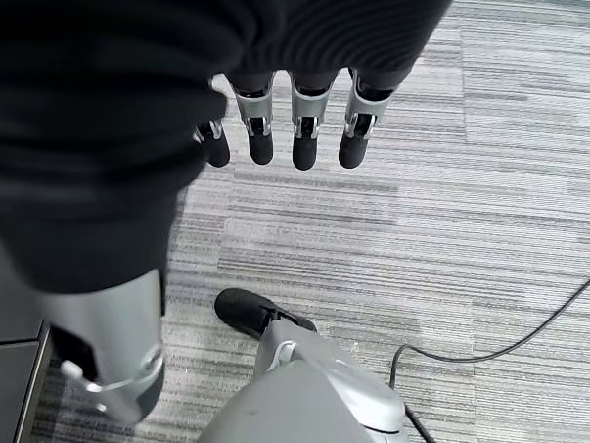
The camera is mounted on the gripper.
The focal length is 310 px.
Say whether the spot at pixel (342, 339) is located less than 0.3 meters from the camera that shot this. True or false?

false

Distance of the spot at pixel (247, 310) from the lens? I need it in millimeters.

536

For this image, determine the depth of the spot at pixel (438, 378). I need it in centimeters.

54

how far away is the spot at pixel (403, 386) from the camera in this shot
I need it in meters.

0.53

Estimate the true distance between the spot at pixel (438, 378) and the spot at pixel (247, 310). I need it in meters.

0.35

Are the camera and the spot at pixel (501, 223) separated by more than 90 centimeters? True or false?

false

